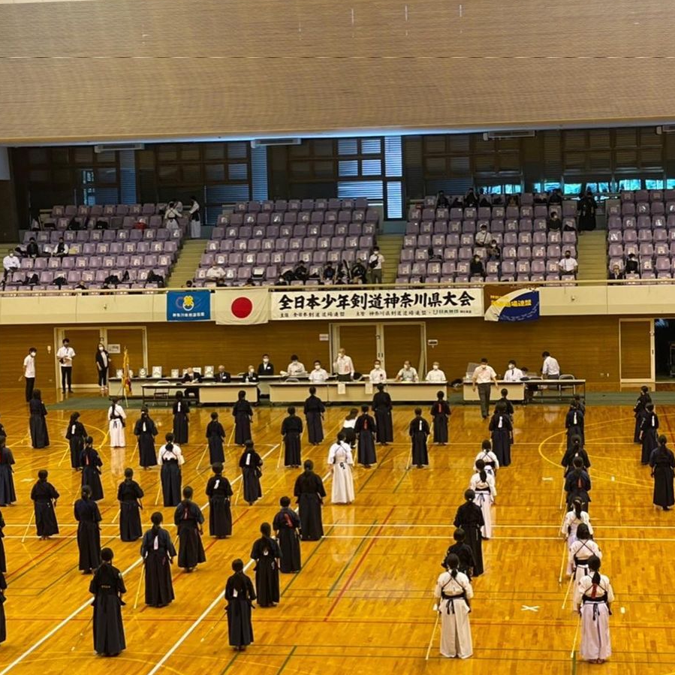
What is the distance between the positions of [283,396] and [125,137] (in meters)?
9.92

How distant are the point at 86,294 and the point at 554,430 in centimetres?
1562

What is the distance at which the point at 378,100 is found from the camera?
36221 mm

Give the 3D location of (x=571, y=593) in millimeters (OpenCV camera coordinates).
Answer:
(3024, 3305, 16005)

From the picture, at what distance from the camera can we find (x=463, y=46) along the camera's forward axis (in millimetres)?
35596

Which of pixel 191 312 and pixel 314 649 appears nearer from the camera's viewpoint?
pixel 314 649

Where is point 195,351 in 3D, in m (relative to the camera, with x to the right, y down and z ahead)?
(-4.32, 0.43, 37.61)

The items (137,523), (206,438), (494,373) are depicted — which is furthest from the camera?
(494,373)

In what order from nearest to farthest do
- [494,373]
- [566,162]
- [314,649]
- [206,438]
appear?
1. [314,649]
2. [206,438]
3. [494,373]
4. [566,162]

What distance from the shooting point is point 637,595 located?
15892 millimetres

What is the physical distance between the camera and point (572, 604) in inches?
602

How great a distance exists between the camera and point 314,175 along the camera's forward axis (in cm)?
4444

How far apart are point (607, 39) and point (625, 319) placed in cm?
798

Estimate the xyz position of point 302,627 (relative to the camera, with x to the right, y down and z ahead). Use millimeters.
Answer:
(-417, 3499, 14956)

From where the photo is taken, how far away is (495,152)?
43439 millimetres

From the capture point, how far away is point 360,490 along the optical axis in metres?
22.9

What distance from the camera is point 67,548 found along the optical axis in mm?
19322

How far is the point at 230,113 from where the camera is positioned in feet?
121

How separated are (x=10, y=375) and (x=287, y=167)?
1254cm

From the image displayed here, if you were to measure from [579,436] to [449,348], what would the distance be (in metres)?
13.4

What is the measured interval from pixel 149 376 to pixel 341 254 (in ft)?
24.3

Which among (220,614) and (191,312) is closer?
(220,614)

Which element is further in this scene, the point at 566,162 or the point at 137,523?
the point at 566,162
